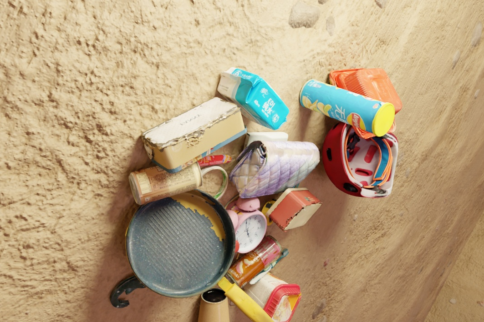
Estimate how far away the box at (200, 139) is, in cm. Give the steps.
Edge pixels: (148, 157), (240, 111)
Physical size parallel to the image plane ~ 18.1 cm
Size in pixels = sqrt((240 - 148)**2 + (157 - 111)**2) = 103 px
Focal length ~ 420 px
Distance from the camera = focal length * physical size / size in pixels = 420 * 18.1 / 103 = 73.8 cm
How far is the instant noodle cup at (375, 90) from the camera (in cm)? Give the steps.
Edge pixels: (334, 70), (369, 138)
Physical size parallel to the image plane ~ 18.5 cm
Size in pixels = sqrt((369 - 334)**2 + (138 - 70)**2) = 76 px
Distance from the camera = focal length * physical size / size in pixels = 420 * 18.5 / 76 = 102.2 cm
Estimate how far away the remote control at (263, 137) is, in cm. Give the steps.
Edge pixels: (244, 141), (287, 134)
Physical size parallel to the image plane ~ 9.6 cm
Size in pixels = sqrt((287 - 244)**2 + (141 - 134)**2) = 44 px
Distance from the camera = focal length * physical size / size in pixels = 420 * 9.6 / 44 = 91.6 cm
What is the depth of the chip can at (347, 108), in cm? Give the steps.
Edge pixels: (299, 94), (393, 123)
Physical size parallel to the image plane ~ 21.4 cm
Size in pixels = sqrt((393 - 299)**2 + (123 - 94)**2) = 98 px
Distance from the camera = focal length * physical size / size in pixels = 420 * 21.4 / 98 = 91.7 cm
